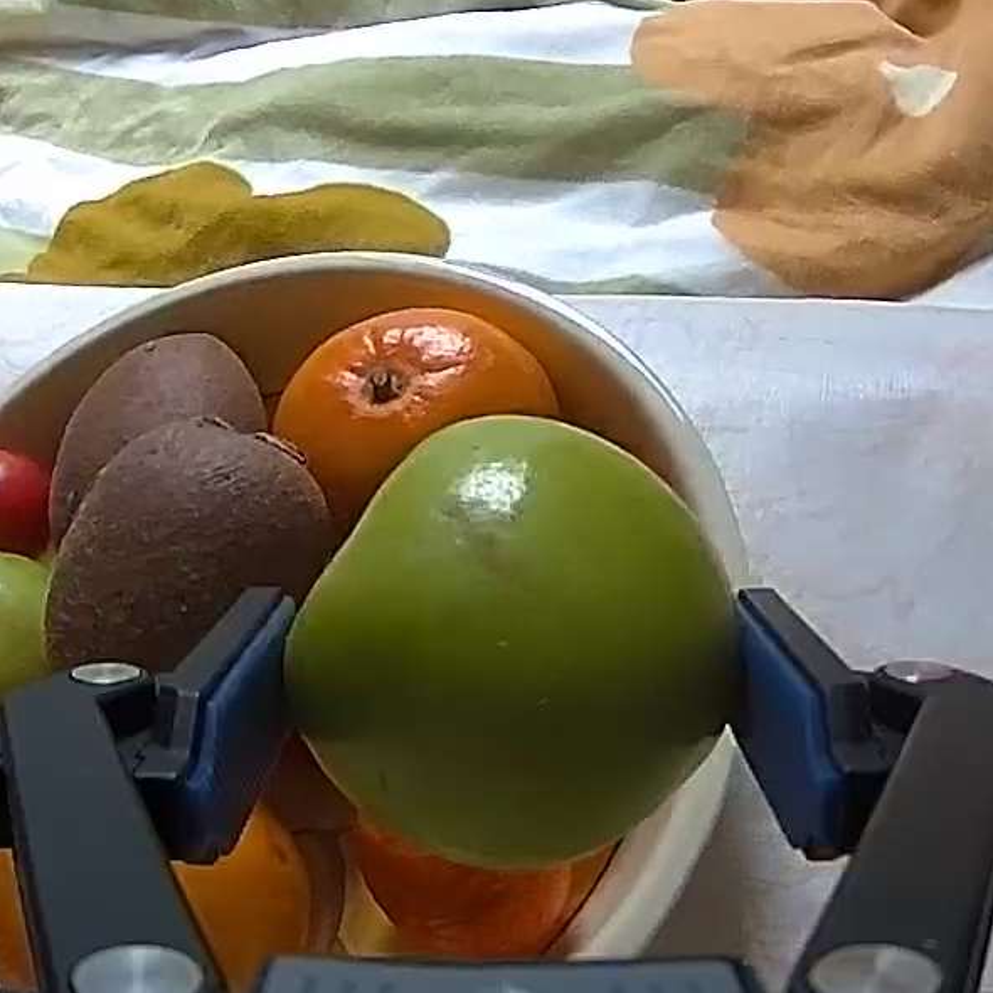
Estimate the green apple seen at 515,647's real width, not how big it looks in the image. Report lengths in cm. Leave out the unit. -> 4.3
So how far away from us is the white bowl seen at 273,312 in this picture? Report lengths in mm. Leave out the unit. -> 293
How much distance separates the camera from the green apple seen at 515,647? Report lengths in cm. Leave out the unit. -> 11.5
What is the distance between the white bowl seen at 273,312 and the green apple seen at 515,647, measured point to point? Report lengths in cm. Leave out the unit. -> 18.9
